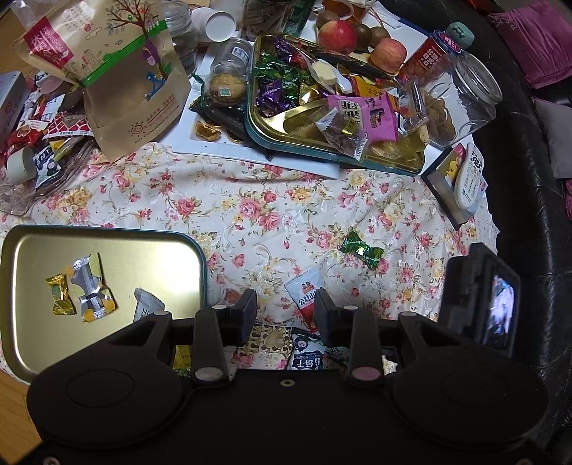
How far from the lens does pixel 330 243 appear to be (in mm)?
343

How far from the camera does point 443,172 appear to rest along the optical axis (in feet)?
1.291

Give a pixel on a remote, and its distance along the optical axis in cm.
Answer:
(470,179), 37.5 cm

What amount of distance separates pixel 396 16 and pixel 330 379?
881 millimetres

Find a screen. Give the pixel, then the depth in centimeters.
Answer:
[497, 308], 12.8 centimeters

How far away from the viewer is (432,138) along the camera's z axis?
434 millimetres

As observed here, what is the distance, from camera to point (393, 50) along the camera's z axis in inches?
15.52

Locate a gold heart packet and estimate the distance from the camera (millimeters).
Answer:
(266,340), 281 millimeters

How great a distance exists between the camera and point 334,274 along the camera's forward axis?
337mm

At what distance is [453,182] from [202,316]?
1.494 feet

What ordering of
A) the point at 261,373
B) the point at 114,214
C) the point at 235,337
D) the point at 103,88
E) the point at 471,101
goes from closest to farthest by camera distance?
the point at 261,373
the point at 235,337
the point at 103,88
the point at 114,214
the point at 471,101

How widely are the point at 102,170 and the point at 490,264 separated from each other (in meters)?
0.408

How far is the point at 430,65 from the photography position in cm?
38.5

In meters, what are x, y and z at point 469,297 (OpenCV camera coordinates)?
(0.106, 0.038, 0.128)

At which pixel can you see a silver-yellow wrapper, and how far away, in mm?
[89, 292], 235 mm

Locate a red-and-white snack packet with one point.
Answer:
[306,295]

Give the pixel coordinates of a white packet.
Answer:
[147,308]

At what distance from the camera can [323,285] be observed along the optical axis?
331 mm

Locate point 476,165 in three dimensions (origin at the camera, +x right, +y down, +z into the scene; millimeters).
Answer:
(349, -125, 395)

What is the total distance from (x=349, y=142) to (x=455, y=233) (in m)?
0.281

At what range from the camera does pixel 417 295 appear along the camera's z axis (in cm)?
36.7

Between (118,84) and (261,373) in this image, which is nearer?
(261,373)

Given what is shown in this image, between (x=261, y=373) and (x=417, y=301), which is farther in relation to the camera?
(x=417, y=301)
